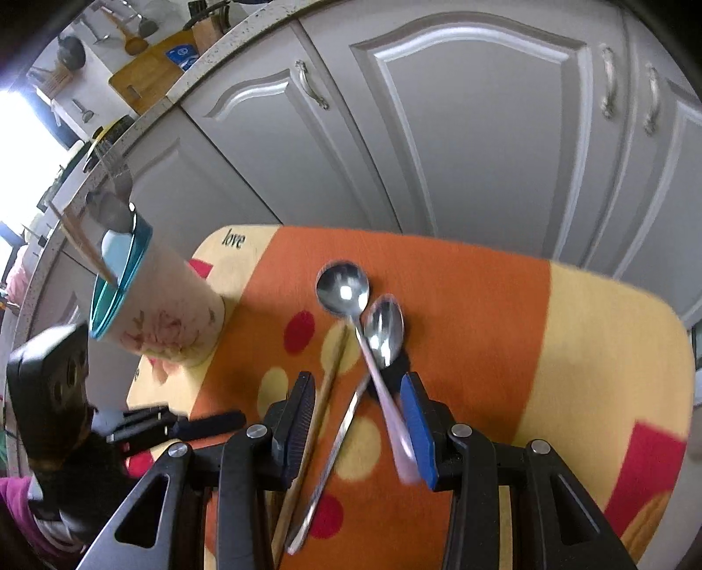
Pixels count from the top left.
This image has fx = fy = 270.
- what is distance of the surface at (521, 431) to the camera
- Close to 120mm.
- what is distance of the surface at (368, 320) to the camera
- Close to 181mm.
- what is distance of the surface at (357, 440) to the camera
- Close to 156mm.
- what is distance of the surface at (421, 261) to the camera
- Close to 194mm.
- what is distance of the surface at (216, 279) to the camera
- Close to 295mm.
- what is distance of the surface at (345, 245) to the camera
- Close to 232mm.
